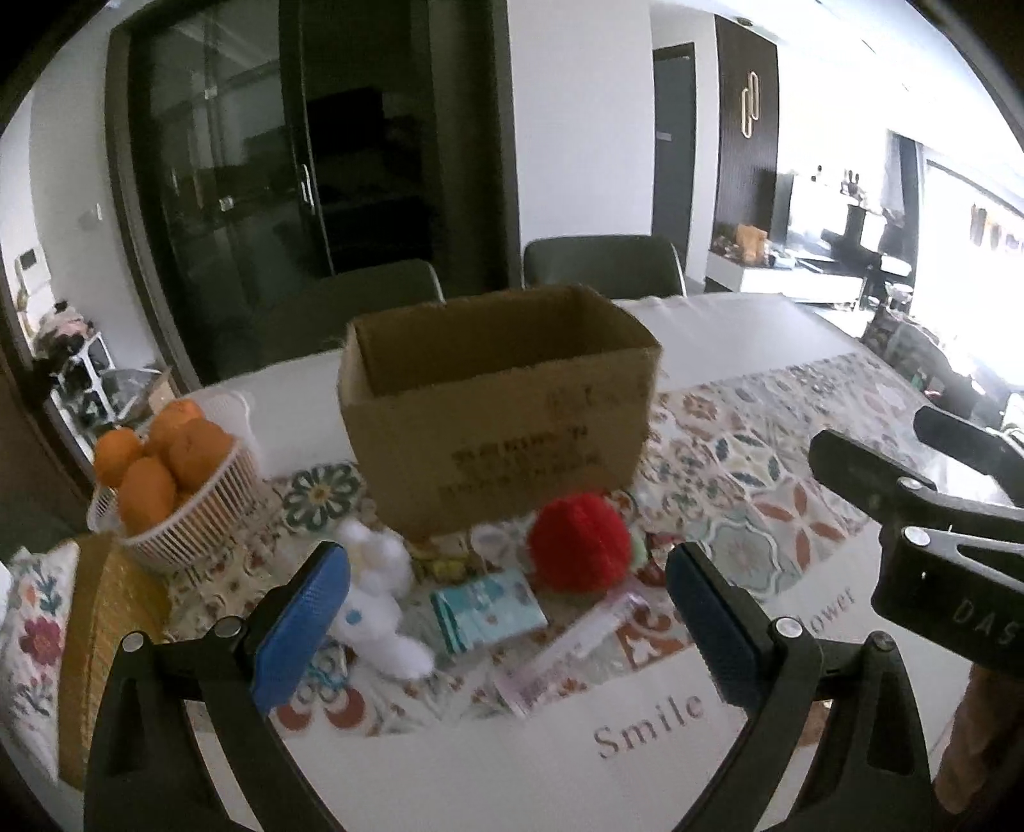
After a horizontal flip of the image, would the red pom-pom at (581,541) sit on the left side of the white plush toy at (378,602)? yes
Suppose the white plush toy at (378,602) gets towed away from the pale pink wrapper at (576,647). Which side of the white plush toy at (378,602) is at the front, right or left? left
